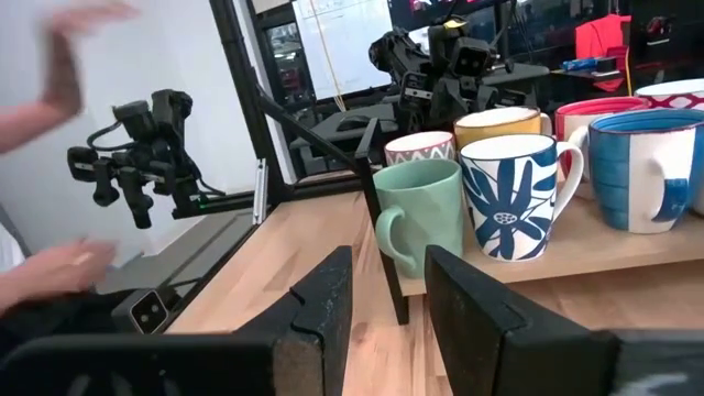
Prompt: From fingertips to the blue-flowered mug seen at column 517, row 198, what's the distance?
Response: About 23.5 cm

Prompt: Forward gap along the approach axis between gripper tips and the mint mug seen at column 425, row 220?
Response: About 19.1 cm

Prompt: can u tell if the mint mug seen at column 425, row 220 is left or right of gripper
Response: Right

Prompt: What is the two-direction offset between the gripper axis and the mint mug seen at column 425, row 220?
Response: 4.7 cm right; 7.1 cm down

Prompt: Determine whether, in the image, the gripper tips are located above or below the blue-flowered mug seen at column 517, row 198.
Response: Below

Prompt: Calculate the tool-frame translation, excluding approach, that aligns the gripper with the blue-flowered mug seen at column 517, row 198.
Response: 12.5 cm right; 5.1 cm down

